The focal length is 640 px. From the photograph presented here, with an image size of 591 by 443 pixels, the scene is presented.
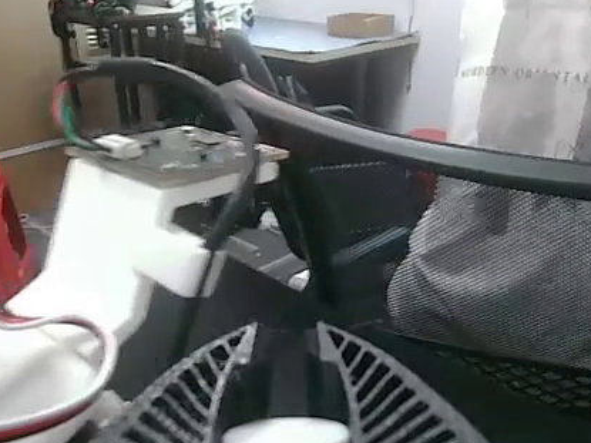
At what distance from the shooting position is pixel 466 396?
49.8 centimetres

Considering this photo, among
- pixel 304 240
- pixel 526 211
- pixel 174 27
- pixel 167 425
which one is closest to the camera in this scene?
pixel 167 425

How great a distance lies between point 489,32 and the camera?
0.67m

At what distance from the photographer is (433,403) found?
103mm

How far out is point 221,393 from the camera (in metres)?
0.11

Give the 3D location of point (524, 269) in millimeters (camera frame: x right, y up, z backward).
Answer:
(217, -46, -596)

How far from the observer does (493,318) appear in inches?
25.04

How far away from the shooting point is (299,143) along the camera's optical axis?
65.0cm

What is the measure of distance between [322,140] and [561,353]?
1.022 feet

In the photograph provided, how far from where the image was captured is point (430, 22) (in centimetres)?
224.3

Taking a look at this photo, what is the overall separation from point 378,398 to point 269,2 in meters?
2.65

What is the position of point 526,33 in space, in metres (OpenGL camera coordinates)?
(0.228, 0.186, -0.638)

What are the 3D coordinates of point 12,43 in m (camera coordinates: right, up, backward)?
(-0.929, 0.583, -2.248)

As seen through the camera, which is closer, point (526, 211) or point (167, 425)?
point (167, 425)

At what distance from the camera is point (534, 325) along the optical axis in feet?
2.01

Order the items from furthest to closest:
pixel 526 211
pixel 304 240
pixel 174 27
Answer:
1. pixel 174 27
2. pixel 304 240
3. pixel 526 211

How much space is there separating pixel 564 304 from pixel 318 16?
210.9 centimetres

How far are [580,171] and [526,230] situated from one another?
0.12 m

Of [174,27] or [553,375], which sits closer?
[553,375]

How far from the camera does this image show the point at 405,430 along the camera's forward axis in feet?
0.32

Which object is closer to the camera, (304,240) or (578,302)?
(578,302)

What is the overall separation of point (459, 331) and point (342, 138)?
0.24 meters
